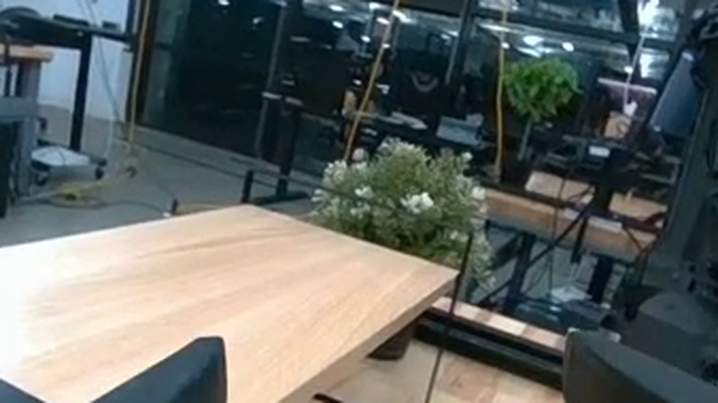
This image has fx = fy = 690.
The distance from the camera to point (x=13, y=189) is 3.25 metres.
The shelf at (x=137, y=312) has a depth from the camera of 0.33 metres.
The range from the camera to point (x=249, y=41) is 4.51 metres.
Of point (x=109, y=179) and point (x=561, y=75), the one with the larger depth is point (x=109, y=179).
